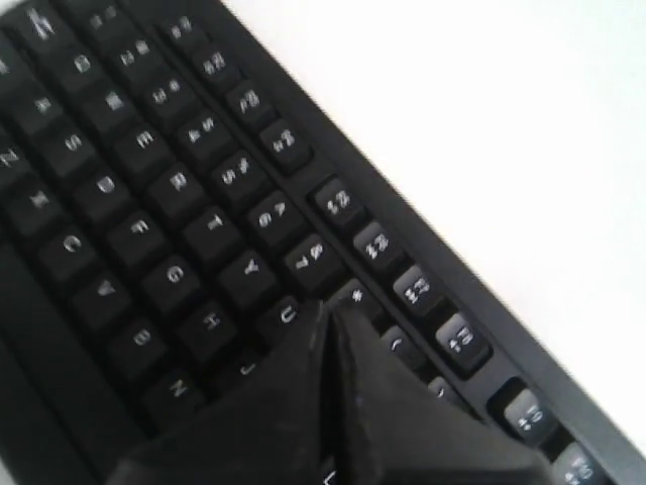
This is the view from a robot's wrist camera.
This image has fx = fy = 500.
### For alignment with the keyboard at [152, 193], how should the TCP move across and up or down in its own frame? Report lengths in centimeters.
5.6 cm to the left / 2.6 cm up.

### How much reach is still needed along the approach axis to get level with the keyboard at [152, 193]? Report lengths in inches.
2.2 in.

